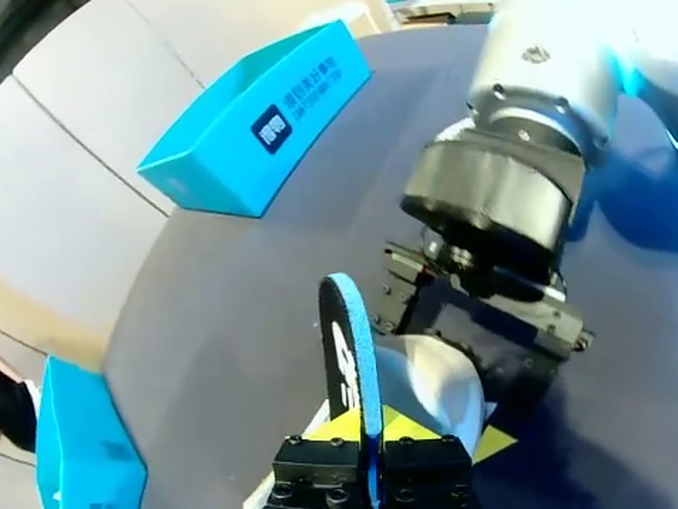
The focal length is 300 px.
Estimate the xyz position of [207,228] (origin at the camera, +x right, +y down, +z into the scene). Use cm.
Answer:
(-22.1, -4.7, 47.2)

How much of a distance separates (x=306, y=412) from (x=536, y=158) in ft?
0.82

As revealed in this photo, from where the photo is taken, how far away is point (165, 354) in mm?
371

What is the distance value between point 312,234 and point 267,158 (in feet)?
0.46

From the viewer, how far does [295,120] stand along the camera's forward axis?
0.41m

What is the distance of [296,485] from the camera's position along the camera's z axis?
0.07 metres

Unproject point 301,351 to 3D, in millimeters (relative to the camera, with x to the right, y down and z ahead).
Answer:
(-37, 90, 271)

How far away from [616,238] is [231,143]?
426mm

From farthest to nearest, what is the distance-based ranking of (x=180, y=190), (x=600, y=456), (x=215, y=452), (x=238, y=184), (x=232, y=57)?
1. (x=232, y=57)
2. (x=180, y=190)
3. (x=238, y=184)
4. (x=215, y=452)
5. (x=600, y=456)

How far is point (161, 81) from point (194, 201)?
5.150 ft

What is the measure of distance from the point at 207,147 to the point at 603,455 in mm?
478

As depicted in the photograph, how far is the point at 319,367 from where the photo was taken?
0.25 metres

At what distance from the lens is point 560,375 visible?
159mm

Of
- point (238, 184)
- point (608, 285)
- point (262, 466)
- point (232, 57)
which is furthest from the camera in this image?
point (232, 57)

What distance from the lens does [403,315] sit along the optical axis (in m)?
0.18

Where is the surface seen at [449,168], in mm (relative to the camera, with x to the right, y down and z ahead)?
(36, -30, 94)

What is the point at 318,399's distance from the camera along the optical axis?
0.24 meters

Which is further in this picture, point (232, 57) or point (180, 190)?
point (232, 57)

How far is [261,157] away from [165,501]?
18.95 inches

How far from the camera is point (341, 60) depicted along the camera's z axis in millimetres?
449

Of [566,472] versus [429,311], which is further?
[429,311]

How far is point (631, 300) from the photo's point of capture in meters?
0.15

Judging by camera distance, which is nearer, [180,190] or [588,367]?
[588,367]
